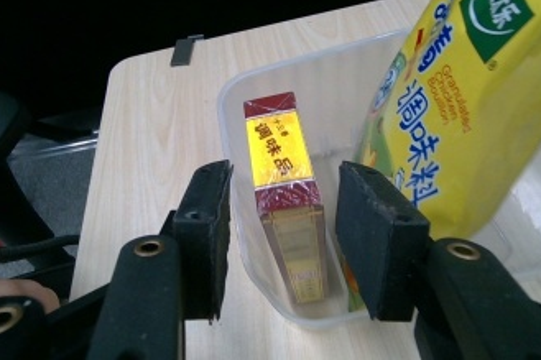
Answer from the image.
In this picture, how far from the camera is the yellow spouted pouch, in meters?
0.122 m or so.
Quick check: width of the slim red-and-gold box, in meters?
Around 0.022 m across.
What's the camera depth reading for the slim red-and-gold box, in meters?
Close to 0.132 m.
